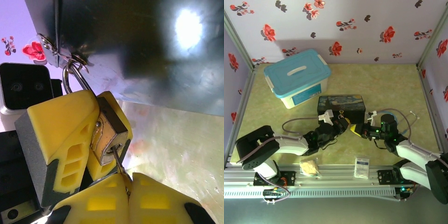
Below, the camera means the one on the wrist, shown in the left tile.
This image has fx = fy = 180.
1. From the camera, how far is the point at (11, 166)? In mm, please. A rough figure will do. Leave out the unit.
130
2. How far does the padlock at (109, 136) lie from the point of view of this shot? In mm, please. A rough figure will do. Leave out the unit.
89
3. From the camera's point of view, is the point at (148, 163) more than 700 millimetres away?
no
4. The point at (29, 201) is how far from the camera? In mm, please. A rough figure will do. Leave out the unit.
128
5. For the point at (61, 149) and the point at (217, 123), which is farther from the camera?
point at (217, 123)
6. How far does the camera sit from the point at (137, 157)? In mm, please. A rough figure will do. Leave out the unit.
364
7. For this image, determine the depth of the point at (33, 120). In mm, please. A rough figure will do. Leave out the unit.
96
